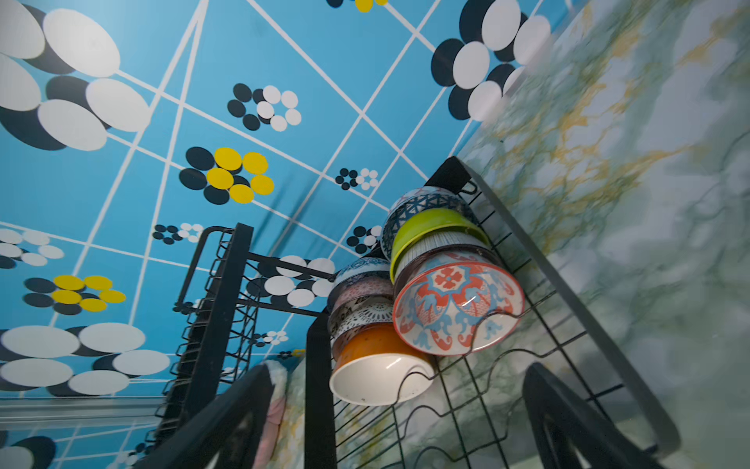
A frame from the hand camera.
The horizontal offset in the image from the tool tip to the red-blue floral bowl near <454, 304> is 0.07 m to the right.
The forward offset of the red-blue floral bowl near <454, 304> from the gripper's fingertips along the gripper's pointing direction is 0.17 m.
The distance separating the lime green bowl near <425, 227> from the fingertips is 0.18 m.
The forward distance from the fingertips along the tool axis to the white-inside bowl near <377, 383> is 0.16 m.
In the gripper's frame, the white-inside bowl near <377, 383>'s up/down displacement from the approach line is 0.23 m down.
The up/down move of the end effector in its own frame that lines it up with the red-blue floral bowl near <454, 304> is 0.11 m down.
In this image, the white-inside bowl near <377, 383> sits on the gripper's left.
